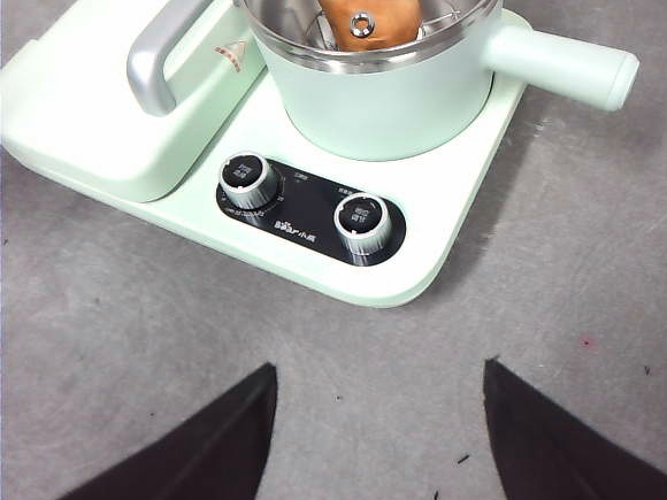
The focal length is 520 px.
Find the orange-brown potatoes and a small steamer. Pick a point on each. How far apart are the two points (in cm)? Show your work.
Orange-brown potatoes: at (362, 8), depth: about 30.2 cm
Small steamer: at (391, 95), depth: about 29.4 cm
Gap in the image plane: about 5.6 cm
Depth gap = 30.2 - 29.4 = 0.8 cm
Straight-line distance = sqrt(gap in the image plane^2 + depth gap^2) = sqrt(5.6^2 + 0.8^2) = 5.7 cm
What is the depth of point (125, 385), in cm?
35.8
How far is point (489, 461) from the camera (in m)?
0.307
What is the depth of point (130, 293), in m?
0.391
